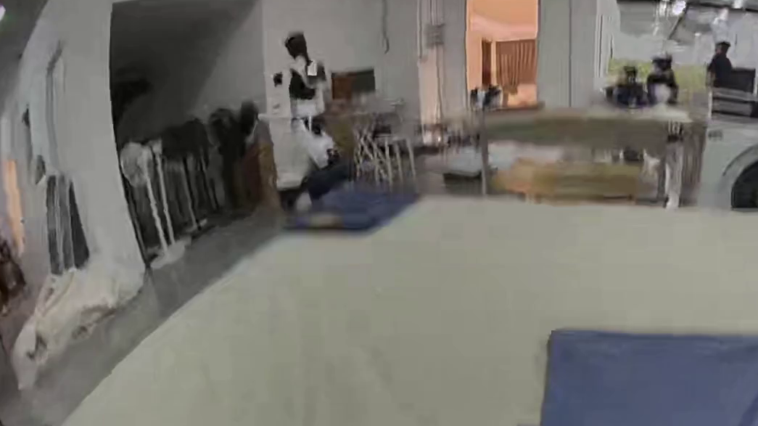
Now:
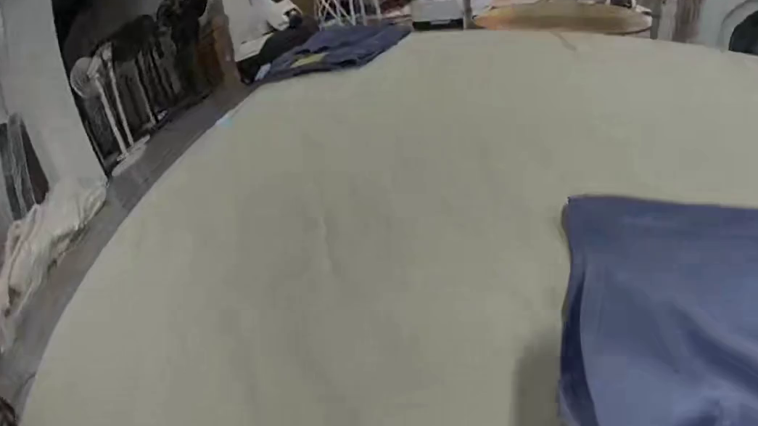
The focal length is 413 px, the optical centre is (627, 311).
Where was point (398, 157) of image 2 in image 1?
[377, 344]
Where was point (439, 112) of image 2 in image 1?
[424, 297]
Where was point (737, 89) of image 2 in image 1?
[723, 258]
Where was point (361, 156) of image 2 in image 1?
[346, 338]
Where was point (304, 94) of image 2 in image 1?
[313, 255]
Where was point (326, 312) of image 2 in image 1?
out of view
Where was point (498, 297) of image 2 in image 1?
out of view
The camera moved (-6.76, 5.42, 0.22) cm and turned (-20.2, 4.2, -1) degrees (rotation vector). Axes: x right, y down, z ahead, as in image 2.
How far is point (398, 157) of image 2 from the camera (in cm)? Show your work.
Same point in image 1: (377, 344)
Lens distortion: too large to triangulate
Depth by eye ≈ 36.9 cm
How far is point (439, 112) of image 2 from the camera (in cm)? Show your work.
Same point in image 1: (424, 297)
Lens distortion: too large to triangulate
Depth by eye ≈ 43.8 cm
